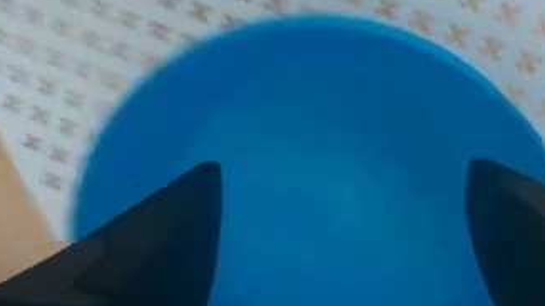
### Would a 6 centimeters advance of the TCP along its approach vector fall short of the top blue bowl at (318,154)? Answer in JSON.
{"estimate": false}

